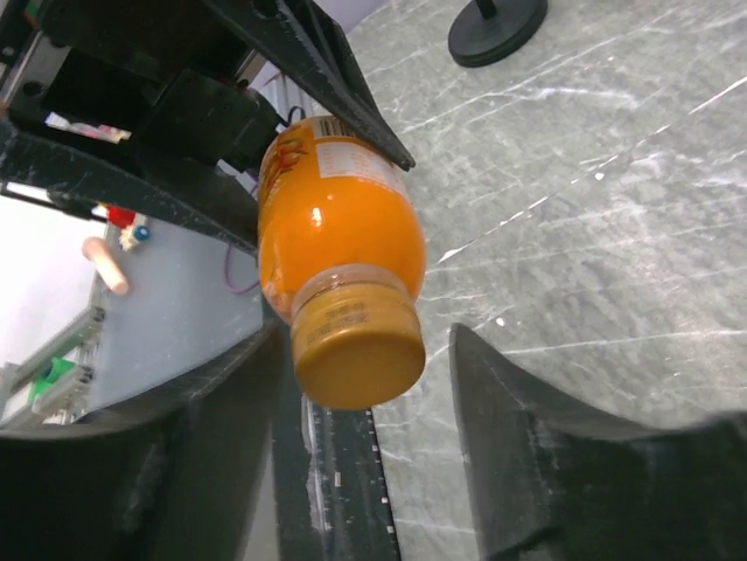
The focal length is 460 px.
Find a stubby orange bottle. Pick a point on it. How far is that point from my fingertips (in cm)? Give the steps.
Where the fingertips would meet: at (365, 335), depth ≈ 14.9 cm
Stubby orange bottle: at (341, 234), depth ≈ 14.3 cm
Forward = object depth - fingertip depth = 14.3 - 14.9 = -0.6 cm
Right of the fingertips ≈ -0.7 cm
Down from the fingertips ≈ -3.2 cm
Straight-line distance = √(forward² + right² + down²) = √((-0.6)² + (-0.7)² + (-3.2)²) = 3.3 cm
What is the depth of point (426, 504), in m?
0.336
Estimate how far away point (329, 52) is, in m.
0.183
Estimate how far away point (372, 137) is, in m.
0.178
